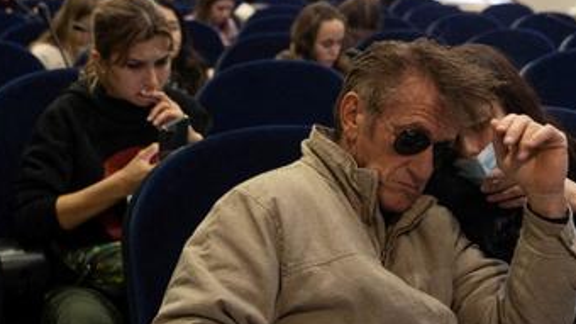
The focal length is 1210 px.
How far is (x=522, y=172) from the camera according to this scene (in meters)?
1.65

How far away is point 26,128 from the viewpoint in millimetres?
2736

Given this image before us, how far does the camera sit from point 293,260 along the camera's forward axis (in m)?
1.62

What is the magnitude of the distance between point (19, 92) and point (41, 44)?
1.64 m

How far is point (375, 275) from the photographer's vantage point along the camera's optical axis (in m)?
1.63

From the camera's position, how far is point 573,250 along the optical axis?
1679mm

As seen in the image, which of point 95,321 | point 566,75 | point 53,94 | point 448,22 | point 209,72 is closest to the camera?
point 95,321

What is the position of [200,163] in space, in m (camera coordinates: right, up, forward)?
(-0.14, 0.00, 1.95)

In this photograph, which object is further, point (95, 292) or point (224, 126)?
point (224, 126)

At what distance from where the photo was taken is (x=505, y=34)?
5126 mm

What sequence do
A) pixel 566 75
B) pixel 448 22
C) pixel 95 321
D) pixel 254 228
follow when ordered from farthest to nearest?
pixel 448 22 → pixel 566 75 → pixel 95 321 → pixel 254 228

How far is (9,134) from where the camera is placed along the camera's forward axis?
8.87ft

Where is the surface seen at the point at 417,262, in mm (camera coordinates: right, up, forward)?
(188, -145, 1745)

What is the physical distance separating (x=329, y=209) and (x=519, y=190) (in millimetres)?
338

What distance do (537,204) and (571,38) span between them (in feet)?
13.0

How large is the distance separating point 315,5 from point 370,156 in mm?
2604

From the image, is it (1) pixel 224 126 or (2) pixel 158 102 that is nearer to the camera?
(2) pixel 158 102

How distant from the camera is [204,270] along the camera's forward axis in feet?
5.13

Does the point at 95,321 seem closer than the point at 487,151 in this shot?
No

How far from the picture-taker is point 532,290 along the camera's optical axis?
168 cm

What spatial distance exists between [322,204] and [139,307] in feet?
1.19

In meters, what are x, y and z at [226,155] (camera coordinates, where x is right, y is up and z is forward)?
(-0.10, 0.01, 1.98)

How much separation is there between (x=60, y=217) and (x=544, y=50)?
317cm
